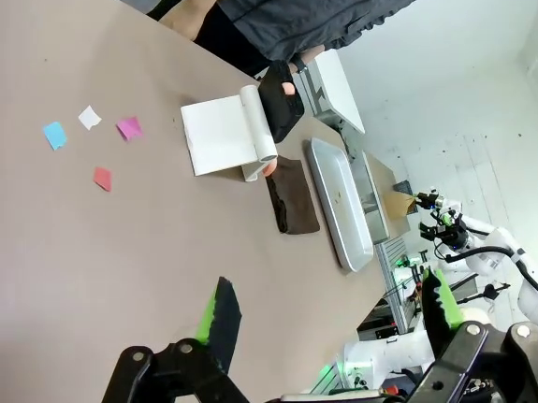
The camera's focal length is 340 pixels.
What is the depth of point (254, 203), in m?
0.539
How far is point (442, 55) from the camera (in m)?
3.275
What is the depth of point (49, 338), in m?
0.190
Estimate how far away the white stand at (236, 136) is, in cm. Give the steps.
True size ≈ 10.8 cm
Opposite edges: (190, 152), (267, 127)
Size in the image = √((267 − 190)² + (152 − 127)²) = 81 px
Depth = focal length × true size / size in the image = 340 × 10.8 / 81 = 45.3 cm
